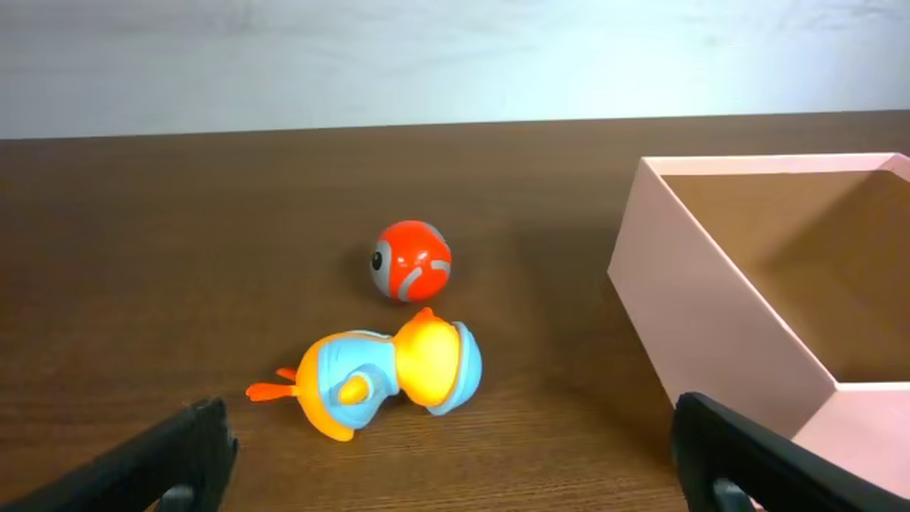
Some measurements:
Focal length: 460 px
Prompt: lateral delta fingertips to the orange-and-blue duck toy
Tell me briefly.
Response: Best guess: 40 millimeters left.

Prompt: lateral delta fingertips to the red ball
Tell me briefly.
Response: Best guess: 29 millimeters left.

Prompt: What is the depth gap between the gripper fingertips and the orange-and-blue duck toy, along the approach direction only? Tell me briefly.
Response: Looks like 117 millimeters.

